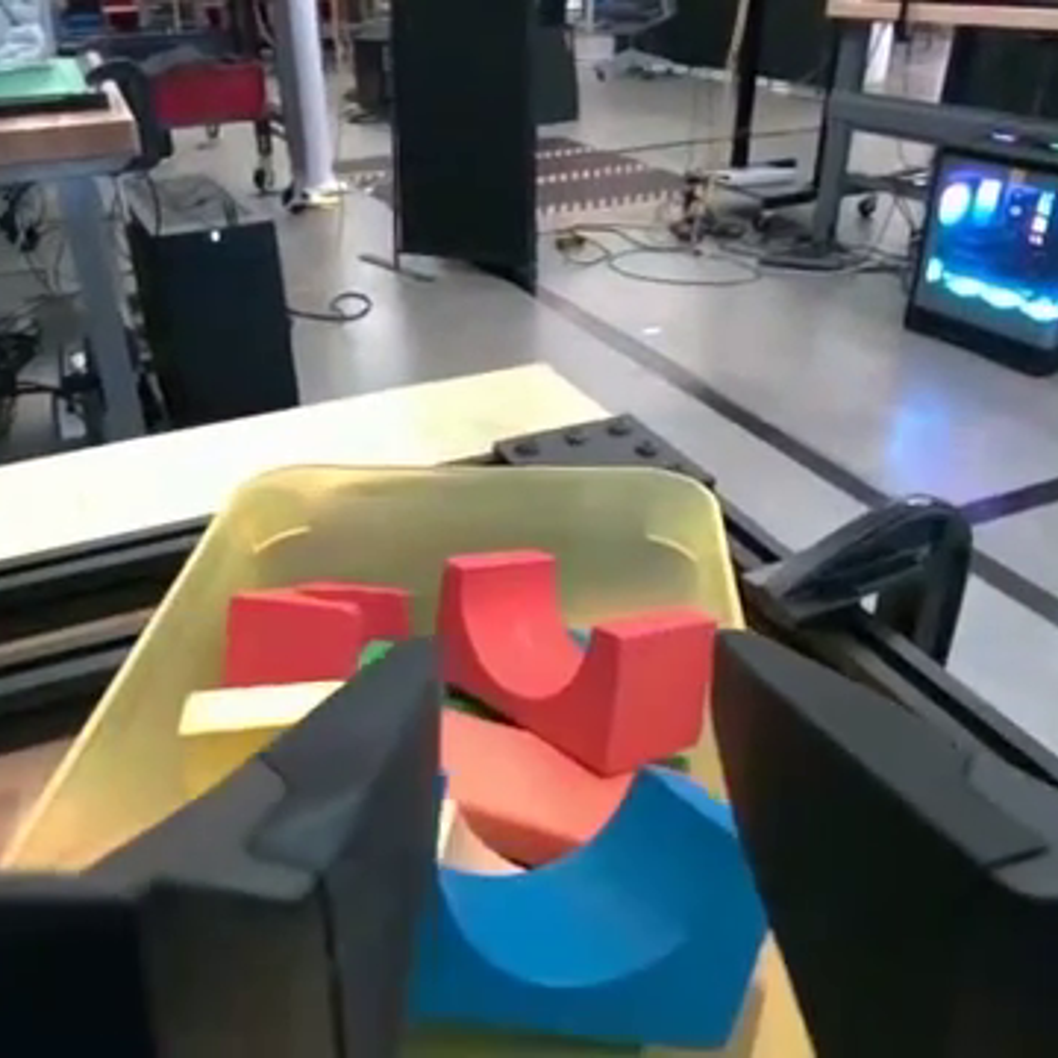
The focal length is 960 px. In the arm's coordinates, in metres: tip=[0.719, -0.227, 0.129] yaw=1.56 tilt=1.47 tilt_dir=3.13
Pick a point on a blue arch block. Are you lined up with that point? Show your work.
Blue arch block: pixel (565, 927)
Going straight down, the gripper lands at: (566, 937)
Offset right in the picture ≈ 0.000 m
Offset up in the picture ≈ 0.003 m
Picture right, in the arm's axes = (cos(yaw), sin(yaw)) = (cos(1.56), sin(1.56)) = (0.011, 1.000)
Picture up, in the arm's axes = (-sin(yaw), cos(yaw)) = (-1.000, 0.011)
Move = offset right × picture right + offset up × picture up = 0.000 × (0.011, 1.000) + 0.003 × (-1.000, 0.011) = (-0.003, 0.000) m
New position = tip + move = (0.719, -0.227) + (-0.003, 0.000) = (0.716, -0.227) m
Distance to move = √((-0.003)² + 0.000²) = 0.003 m
Lined up (within 0.02 m)? 0.003 < 0.02, so yes
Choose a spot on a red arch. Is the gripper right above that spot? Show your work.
Red arch: pixel (565, 674)
Going straight down, the gripper lands at: (566, 937)
Offset right in the picture ≈ 0.006 m
Offset up in the picture ≈ 0.077 m
Picture right, in the arm's axes = (cos(yaw), sin(yaw)) = (cos(1.56), sin(1.56)) = (0.011, 1.000)
Picture up, in the arm's axes = (-sin(yaw), cos(yaw)) = (-1.000, 0.011)
Move = offset right × picture right + offset up × picture up = 0.006 × (0.011, 1.000) + 0.077 × (-1.000, 0.011) = (-0.077, 0.007) m
New position = tip + move = (0.719, -0.227) + (-0.077, 0.007) = (0.642, -0.220) m
Distance to move = √((-0.077)² + 0.007²) = 0.077 m
Lined up (within 0.02 m)? 0.077 ≥ 0.02, so no
